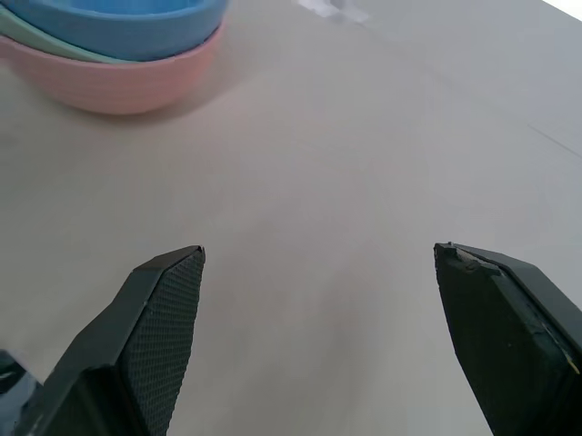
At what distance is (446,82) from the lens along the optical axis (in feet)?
1.206

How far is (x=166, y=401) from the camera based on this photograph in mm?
72

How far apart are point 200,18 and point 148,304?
0.572 ft

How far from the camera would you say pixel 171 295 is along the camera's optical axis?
7.7 cm

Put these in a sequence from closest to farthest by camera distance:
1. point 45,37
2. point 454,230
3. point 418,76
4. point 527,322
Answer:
point 527,322 < point 45,37 < point 454,230 < point 418,76

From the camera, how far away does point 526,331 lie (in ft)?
0.202

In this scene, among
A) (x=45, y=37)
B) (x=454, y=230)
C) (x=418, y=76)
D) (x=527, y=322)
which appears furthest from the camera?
(x=418, y=76)

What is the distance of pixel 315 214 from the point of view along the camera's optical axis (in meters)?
0.227

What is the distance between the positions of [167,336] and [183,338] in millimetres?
11

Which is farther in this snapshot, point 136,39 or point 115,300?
point 136,39

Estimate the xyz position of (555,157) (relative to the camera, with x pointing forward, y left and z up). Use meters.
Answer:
(0.343, -0.260, 0.059)

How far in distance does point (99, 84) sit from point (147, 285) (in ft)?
0.532

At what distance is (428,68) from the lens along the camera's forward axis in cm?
37.4

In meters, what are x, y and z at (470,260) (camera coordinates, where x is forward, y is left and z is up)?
(0.082, -0.043, -0.010)

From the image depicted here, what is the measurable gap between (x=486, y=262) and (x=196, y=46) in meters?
0.194

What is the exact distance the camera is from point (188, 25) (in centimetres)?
18.7

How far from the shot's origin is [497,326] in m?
0.069

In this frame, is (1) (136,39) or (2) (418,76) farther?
(2) (418,76)

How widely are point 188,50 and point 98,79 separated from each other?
51 millimetres

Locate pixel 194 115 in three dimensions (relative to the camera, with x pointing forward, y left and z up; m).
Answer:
(0.250, 0.064, 0.071)

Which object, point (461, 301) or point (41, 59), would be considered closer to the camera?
point (461, 301)

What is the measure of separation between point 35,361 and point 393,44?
40.6cm

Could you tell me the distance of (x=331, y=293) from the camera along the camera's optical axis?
0.620 ft
